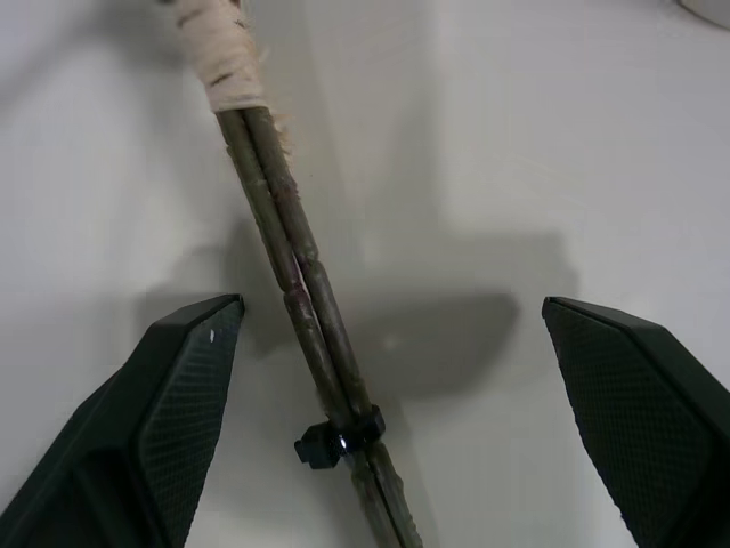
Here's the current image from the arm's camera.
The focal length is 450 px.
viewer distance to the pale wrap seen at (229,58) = 3.2 in
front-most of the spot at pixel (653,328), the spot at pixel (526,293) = The spot at pixel (653,328)
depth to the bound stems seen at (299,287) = 3.4 in
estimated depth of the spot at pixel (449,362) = 4.3 in
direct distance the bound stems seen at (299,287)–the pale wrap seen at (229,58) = 1.7 in
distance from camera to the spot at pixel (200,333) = 3.0 in
